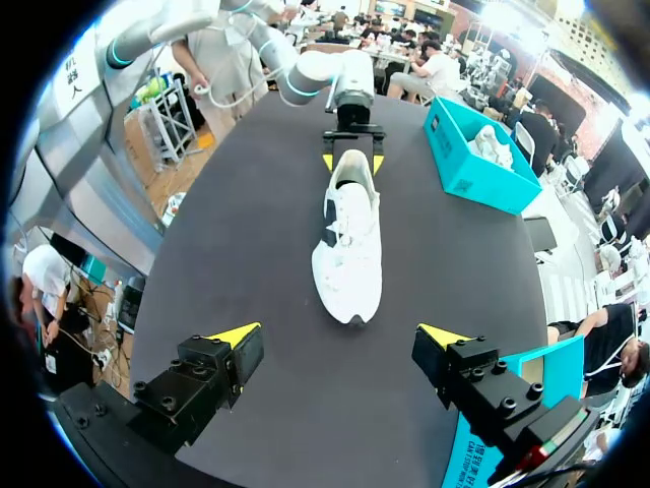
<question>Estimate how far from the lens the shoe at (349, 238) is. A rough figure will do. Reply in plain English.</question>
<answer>Depth: 12 inches.</answer>
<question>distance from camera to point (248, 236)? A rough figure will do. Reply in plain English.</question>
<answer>Somewhere near 15 inches.</answer>
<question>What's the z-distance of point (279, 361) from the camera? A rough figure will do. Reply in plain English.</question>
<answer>That's 11 inches.</answer>
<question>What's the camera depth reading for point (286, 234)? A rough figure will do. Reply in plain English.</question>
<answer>Depth: 15 inches.</answer>
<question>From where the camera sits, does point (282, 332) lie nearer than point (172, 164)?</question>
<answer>yep</answer>
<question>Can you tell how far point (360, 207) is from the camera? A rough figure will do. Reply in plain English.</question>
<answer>I'd say 12 inches.</answer>
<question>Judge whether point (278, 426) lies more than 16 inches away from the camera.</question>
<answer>nope</answer>
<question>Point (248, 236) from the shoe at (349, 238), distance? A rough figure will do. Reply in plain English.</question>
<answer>About 8 inches apart.</answer>
